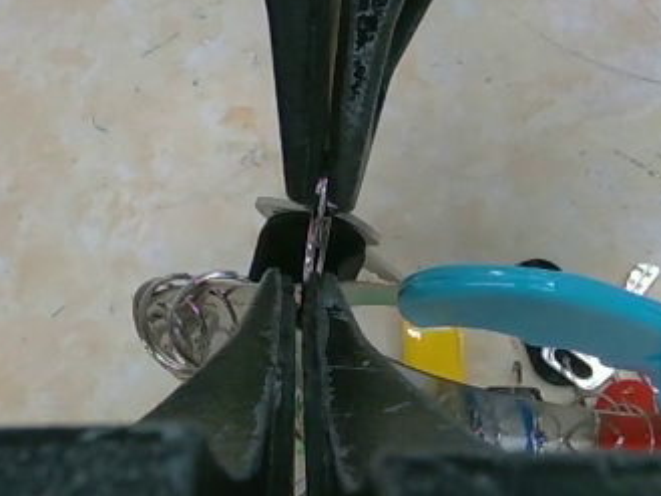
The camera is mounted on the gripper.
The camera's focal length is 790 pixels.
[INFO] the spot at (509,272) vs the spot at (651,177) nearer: spot at (509,272)
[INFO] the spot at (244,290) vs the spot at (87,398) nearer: spot at (244,290)
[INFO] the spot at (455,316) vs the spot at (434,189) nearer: spot at (455,316)
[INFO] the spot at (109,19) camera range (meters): 0.439
